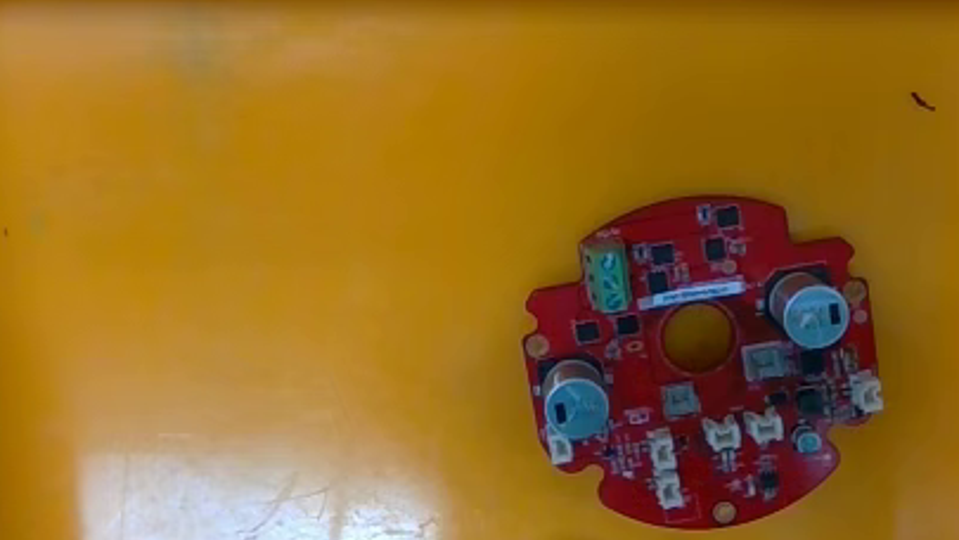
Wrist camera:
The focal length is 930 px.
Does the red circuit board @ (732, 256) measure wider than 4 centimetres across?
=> yes
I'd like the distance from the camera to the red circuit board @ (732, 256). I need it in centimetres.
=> roughly 24.1 centimetres
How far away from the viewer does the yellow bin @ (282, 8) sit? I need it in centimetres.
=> roughly 22.8 centimetres
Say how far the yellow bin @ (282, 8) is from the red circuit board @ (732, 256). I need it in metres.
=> roughly 0.130 metres
